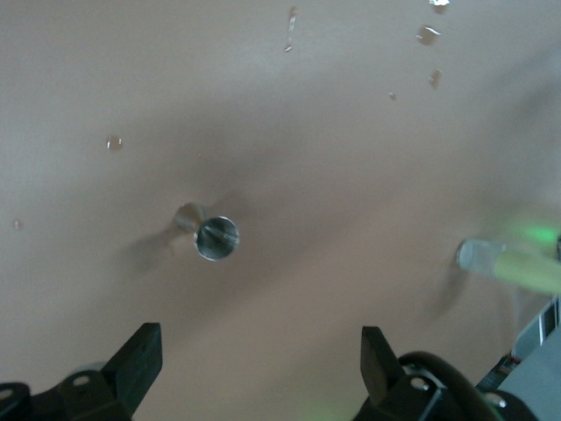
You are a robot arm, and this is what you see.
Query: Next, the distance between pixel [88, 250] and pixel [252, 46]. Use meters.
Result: 0.338 meters
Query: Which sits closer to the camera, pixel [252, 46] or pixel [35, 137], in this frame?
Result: pixel [35, 137]
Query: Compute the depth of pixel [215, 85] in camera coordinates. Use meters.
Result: 0.447 meters
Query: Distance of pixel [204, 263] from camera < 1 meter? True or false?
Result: true
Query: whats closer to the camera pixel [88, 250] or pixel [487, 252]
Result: pixel [88, 250]
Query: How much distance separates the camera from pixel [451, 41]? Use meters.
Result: 0.643 meters
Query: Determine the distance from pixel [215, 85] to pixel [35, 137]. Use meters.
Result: 0.215 meters
